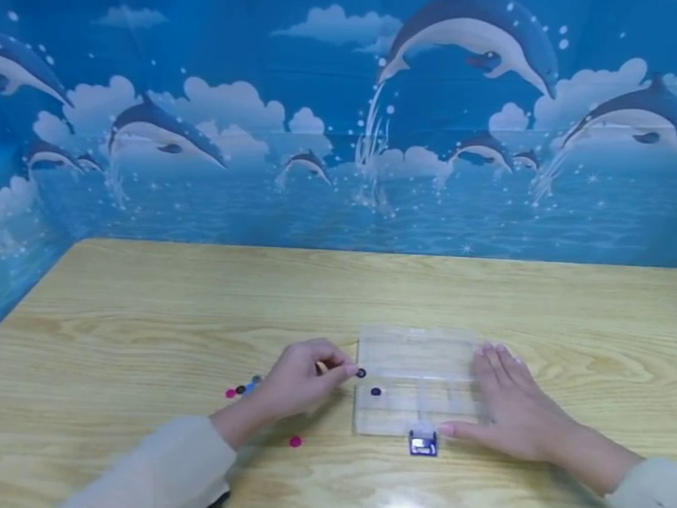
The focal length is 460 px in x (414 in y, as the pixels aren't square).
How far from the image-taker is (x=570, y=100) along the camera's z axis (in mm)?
520

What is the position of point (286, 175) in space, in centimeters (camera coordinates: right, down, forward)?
(-7.1, -11.8, 62.7)

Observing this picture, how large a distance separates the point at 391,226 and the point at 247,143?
0.237 m

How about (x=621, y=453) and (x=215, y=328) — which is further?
(x=215, y=328)

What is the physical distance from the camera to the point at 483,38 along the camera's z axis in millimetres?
486

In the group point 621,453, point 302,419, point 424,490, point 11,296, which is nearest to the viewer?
point 621,453

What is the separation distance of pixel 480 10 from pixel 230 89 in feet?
0.951

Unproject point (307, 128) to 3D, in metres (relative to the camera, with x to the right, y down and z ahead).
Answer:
(-0.039, -0.175, 0.575)

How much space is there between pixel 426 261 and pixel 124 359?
43.0 cm

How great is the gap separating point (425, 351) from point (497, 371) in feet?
0.297

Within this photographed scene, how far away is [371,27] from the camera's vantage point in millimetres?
479

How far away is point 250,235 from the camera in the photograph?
71.4 centimetres

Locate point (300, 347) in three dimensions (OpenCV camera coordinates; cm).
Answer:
(-3.7, 10.0, 44.8)

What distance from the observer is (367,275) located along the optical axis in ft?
2.180

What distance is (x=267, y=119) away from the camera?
1.875 feet

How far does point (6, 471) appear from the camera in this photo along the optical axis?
0.443m

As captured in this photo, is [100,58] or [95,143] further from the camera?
[95,143]

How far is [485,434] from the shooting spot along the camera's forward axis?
43.4cm

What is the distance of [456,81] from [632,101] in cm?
20.2

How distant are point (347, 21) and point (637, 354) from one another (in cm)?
53.6

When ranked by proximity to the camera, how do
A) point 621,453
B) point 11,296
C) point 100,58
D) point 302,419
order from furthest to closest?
point 11,296
point 100,58
point 302,419
point 621,453

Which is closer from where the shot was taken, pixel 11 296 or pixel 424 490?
pixel 424 490

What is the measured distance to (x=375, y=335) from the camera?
1.876 ft
